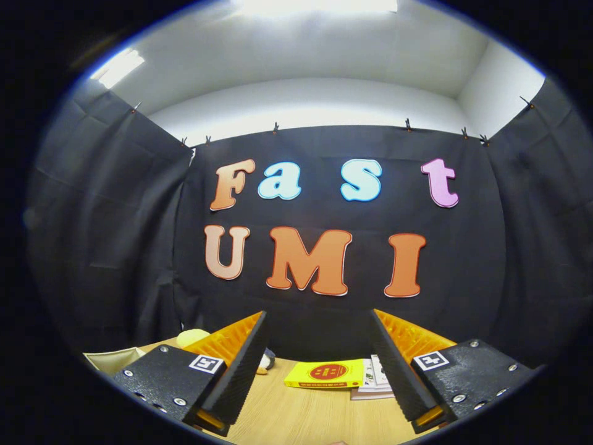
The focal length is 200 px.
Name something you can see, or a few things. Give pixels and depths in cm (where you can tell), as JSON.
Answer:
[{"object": "light wooden worktop", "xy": [311, 413]}, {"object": "yellow book", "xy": [325, 374], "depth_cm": 48.6}]

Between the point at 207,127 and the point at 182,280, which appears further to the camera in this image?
the point at 207,127

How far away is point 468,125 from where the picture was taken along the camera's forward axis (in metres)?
0.937

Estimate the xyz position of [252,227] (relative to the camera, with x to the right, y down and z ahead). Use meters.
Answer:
(-0.223, 0.029, 1.005)

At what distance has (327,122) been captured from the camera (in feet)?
3.939

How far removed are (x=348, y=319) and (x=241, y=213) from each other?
0.795m

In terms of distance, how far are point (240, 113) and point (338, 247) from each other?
4.986 ft

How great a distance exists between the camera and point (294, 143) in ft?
3.546

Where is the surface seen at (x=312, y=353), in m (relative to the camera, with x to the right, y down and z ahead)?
(0.054, 0.680, 0.740)

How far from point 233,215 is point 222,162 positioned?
448mm

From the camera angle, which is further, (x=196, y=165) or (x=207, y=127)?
(x=207, y=127)

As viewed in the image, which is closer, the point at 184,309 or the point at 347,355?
the point at 347,355

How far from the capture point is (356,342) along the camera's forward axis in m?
0.706

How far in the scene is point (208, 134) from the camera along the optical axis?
58.49 inches

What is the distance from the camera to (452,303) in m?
0.624

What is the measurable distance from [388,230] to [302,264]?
1.356 ft

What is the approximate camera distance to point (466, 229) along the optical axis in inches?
27.15

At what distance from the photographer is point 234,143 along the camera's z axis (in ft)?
4.071
